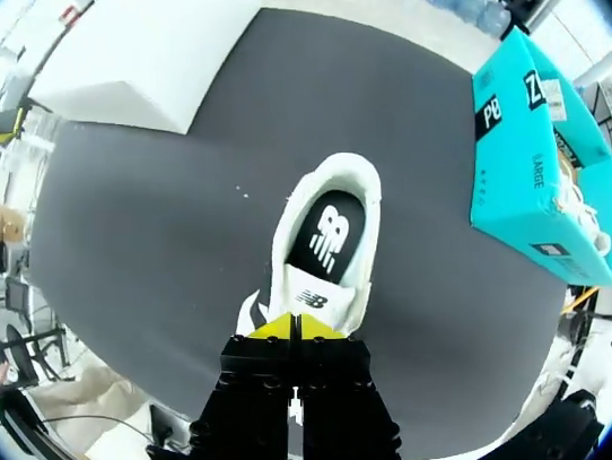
Taking the insole located at (326, 234) as the reference, how far behind it is point (217, 107) in depth in centimetres? Tell me briefly.
Something like 5.3 centimetres.
Taking point (186, 88) as the reference, how far behind it is point (452, 60) in depth in centimetres? Tell me briefly.
Something like 5.8 centimetres.
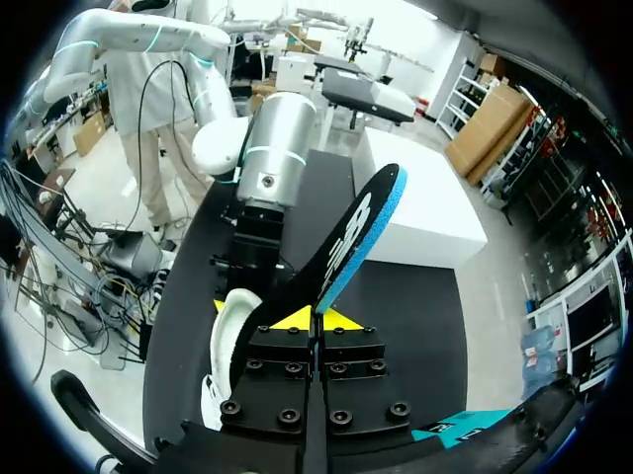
Taking the insole located at (356, 243) as the reference, how far behind it is the shoe located at (229, 325) in depth in centimetres? Tell me briefly.
Something like 18.8 centimetres.
Taking point (222, 97) as the reference, how far behind it is point (398, 114) in depth in centimetres? Tell me briefly.
Something like 87.9 centimetres.
